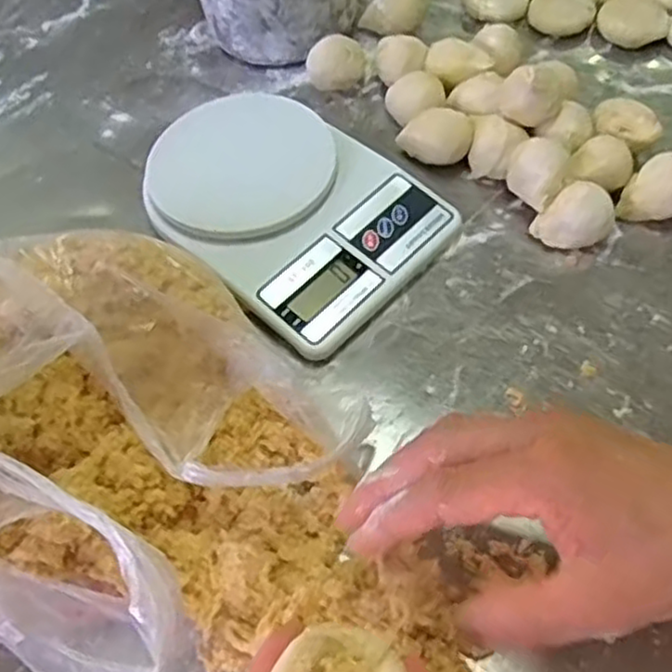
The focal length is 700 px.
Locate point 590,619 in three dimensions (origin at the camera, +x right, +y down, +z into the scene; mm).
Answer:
(93, 103, 255)

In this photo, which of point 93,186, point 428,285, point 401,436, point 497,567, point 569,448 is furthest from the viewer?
point 93,186

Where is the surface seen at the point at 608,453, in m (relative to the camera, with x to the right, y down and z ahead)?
(0.104, 0.045, 0.267)

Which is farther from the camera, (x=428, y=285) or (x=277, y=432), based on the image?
(x=428, y=285)

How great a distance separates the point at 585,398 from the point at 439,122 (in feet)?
0.74

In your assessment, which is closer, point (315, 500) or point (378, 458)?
point (315, 500)

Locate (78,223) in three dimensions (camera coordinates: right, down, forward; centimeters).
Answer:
(-19.8, -8.7, 53.9)

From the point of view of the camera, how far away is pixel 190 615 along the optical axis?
346 mm

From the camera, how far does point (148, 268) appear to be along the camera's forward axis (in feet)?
1.31

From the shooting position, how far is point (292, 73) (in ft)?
1.96

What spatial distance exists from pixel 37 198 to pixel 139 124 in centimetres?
10.3

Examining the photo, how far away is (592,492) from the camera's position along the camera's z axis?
10.22 inches

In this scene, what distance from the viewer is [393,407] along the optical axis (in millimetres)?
431

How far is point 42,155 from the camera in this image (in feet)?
1.88

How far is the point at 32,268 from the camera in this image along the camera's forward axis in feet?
1.27

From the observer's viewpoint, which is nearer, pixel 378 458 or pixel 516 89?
pixel 378 458

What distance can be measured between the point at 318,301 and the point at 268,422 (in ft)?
0.31

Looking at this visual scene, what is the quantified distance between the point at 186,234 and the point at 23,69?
28.7cm

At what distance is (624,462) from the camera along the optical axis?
0.870 feet

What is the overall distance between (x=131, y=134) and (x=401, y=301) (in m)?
0.28

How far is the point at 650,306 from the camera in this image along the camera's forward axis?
45.3 cm

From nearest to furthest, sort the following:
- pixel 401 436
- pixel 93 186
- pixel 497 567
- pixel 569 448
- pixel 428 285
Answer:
pixel 569 448 < pixel 497 567 < pixel 401 436 < pixel 428 285 < pixel 93 186

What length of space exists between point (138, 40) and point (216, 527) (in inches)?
18.70
